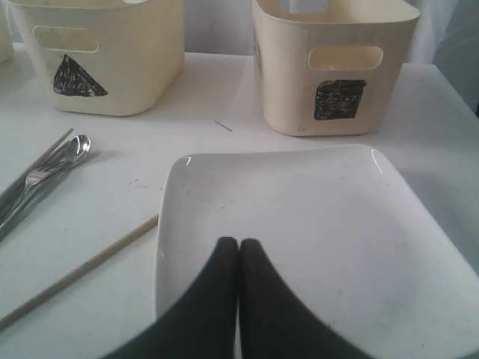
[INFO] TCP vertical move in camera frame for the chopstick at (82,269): Down.
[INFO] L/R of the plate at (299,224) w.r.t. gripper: Right.
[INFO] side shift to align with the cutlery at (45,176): Left by 8.1 inches.
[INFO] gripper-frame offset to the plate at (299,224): Right by 2.4 inches; down by 4.0 inches; forward by 7.9 inches.
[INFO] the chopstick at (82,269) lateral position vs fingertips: Left by 5.0 inches.
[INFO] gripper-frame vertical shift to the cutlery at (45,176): Down by 3.2 inches.
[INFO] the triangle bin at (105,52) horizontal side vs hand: Left.
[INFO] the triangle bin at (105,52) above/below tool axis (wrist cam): Up by 1.6 inches.
